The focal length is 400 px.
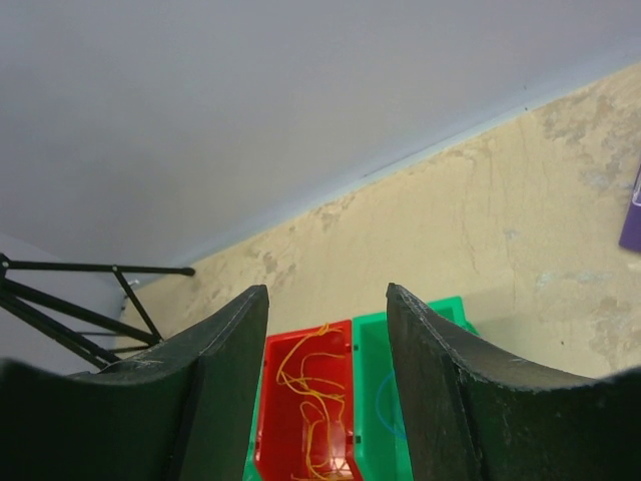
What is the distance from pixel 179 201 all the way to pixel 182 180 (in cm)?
5.5

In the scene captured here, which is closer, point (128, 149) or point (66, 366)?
point (128, 149)

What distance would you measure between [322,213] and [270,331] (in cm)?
21.0

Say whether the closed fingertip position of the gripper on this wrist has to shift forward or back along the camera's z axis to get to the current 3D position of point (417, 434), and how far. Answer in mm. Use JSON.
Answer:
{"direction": "back", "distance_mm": 51}

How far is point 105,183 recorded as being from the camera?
2.214 feet

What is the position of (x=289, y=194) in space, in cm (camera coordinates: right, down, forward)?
(-6.9, -9.2, 70.6)

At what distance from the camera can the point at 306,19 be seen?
47.8 centimetres

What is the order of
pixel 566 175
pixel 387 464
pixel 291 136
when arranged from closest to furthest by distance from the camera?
pixel 387 464 → pixel 566 175 → pixel 291 136

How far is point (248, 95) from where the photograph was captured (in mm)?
555

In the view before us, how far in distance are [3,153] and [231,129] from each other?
370 millimetres

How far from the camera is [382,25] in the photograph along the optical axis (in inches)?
19.12

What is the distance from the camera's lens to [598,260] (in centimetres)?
40.6

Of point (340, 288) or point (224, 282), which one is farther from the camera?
point (224, 282)

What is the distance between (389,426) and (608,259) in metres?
0.287

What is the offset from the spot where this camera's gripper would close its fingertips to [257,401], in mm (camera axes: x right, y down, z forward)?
(-80, 159, 301)

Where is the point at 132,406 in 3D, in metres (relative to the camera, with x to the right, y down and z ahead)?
(-0.025, 0.020, 0.050)

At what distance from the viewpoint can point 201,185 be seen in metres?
0.686

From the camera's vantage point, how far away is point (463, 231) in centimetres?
50.7

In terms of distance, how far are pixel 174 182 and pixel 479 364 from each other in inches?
27.05

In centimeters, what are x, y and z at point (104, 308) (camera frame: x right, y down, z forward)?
(-50.6, 13.9, 88.4)

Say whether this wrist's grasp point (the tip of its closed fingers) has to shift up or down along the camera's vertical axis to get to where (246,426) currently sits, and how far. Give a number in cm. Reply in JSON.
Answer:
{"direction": "down", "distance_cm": 3.4}

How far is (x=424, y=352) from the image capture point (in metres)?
0.091

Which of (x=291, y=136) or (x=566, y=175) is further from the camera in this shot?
(x=291, y=136)

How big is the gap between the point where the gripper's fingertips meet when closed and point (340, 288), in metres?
0.422

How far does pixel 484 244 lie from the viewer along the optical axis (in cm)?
48.3

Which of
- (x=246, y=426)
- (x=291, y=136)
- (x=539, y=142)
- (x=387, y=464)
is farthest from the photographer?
(x=291, y=136)

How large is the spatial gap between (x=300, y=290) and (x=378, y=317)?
0.210m
